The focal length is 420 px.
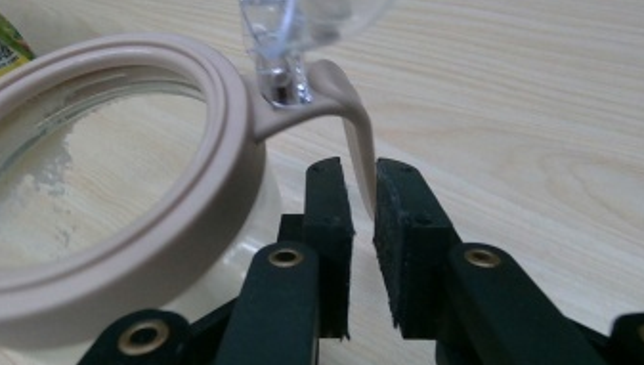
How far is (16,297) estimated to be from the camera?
69 mm

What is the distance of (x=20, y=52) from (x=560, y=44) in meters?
0.311

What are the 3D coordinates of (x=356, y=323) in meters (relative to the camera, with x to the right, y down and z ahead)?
(0.013, 0.051, 0.153)

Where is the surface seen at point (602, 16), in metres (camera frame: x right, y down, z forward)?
(0.169, -0.100, 0.243)

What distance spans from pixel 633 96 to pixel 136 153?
0.255 m

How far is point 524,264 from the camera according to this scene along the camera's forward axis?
159 millimetres

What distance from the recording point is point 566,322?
0.056 m

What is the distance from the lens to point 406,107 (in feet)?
0.708

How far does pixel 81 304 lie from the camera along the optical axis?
69mm

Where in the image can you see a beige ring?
[90,186]

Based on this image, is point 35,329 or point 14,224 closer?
point 35,329

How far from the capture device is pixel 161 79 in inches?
4.54

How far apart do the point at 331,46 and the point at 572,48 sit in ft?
0.452

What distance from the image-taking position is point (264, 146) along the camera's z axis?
0.099 m

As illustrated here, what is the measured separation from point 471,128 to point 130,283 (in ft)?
0.570

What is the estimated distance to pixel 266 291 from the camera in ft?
0.206

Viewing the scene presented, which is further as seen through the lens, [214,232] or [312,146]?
[312,146]

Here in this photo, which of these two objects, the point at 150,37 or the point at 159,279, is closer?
the point at 159,279
